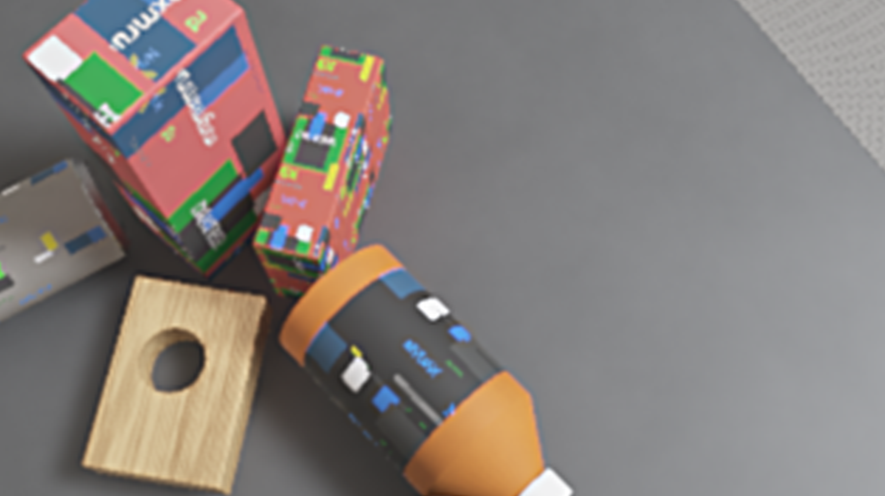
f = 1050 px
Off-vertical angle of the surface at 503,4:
90 deg
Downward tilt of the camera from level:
70 deg
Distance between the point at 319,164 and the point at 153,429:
140 millimeters
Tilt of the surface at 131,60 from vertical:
90 deg
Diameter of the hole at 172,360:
31 millimeters
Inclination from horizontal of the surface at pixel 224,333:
0 deg
